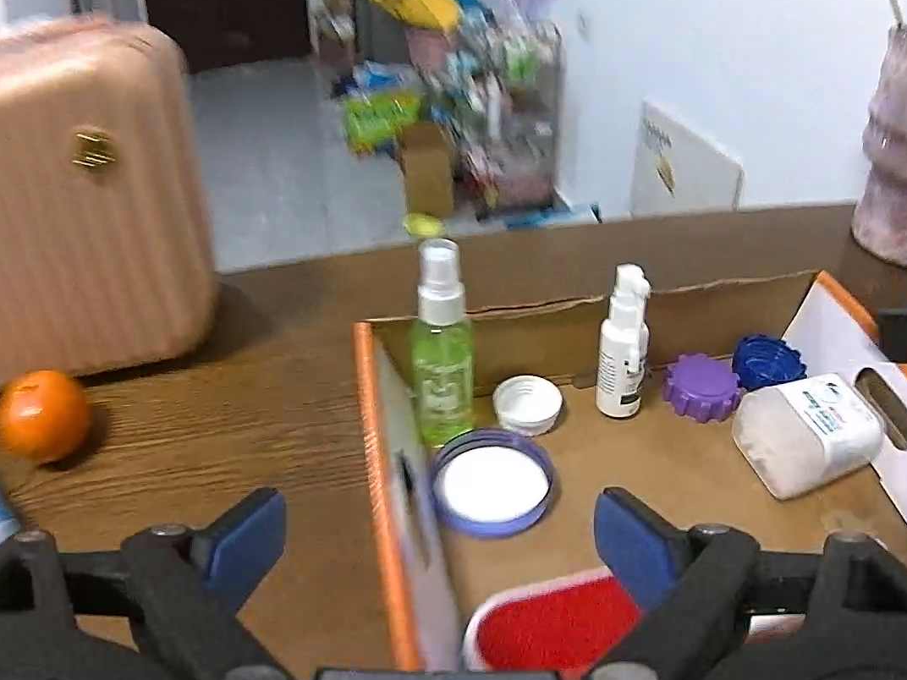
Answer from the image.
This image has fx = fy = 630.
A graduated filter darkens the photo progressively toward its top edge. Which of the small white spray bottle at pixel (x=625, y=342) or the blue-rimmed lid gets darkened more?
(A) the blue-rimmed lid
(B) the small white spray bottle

B

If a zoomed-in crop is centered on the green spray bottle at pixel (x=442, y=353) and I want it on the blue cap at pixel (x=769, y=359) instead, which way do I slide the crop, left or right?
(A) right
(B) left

A

